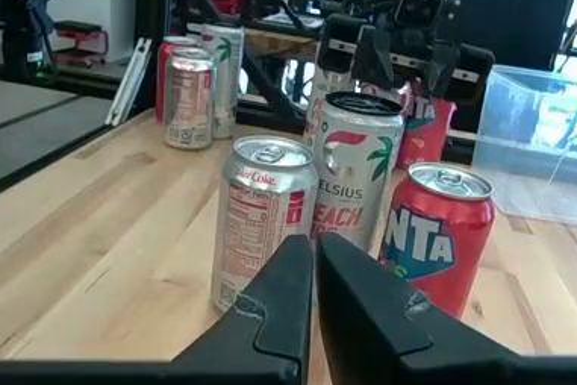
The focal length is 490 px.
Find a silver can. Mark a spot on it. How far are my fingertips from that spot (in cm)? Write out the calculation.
Where the fingertips would meet: at (321, 261), depth ≈ 10.9 cm
Silver can: at (190, 87), depth ≈ 60.6 cm
Forward = object depth - fingertip depth = 60.6 - 10.9 = 49.7 cm
Right of the fingertips ≈ -11.4 cm
Down from the fingertips ≈ -13.0 cm
Total distance = sqrt(forward^2 + right^2 + down^2) = sqrt(49.7^2 + (-11.4)^2 + (-13.0)^2) = 52.6 cm
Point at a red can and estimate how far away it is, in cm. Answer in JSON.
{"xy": [176, 41], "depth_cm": 64.4}
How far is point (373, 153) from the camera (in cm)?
32.9
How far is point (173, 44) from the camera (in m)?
0.636
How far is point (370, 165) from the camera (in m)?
0.333
